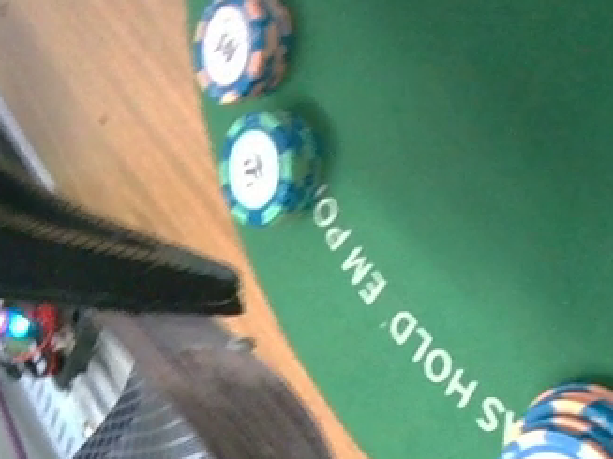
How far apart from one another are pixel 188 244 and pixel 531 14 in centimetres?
19.0

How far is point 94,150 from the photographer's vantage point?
0.404 meters

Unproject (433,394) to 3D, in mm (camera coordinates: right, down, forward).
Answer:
(40, 53, 228)

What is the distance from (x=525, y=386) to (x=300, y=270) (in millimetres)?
104

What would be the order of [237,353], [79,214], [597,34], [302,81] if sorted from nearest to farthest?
[237,353] → [79,214] → [597,34] → [302,81]

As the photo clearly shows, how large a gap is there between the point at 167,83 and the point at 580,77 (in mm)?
207

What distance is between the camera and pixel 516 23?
8.06 inches

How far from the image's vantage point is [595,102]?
7.31 inches

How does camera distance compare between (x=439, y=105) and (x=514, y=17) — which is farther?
(x=439, y=105)

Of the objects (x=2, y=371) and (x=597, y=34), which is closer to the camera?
(x=597, y=34)

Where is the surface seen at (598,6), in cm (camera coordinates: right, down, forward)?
(7.5, -5.7, 18.5)

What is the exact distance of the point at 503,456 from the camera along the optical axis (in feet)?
0.602

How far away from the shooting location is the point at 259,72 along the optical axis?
269mm

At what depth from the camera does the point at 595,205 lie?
0.185m

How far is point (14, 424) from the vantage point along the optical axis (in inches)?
19.60

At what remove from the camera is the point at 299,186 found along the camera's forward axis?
0.846ft

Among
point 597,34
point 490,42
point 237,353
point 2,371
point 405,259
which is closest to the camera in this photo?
point 237,353

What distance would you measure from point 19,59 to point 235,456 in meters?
0.429

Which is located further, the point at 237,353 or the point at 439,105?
the point at 439,105

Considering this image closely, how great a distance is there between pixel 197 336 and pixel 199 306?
14 mm

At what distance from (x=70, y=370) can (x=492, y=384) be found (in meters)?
0.279

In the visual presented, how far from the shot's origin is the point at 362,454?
0.839 ft

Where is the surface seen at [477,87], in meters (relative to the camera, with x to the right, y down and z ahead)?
(0.050, -0.042, 0.215)
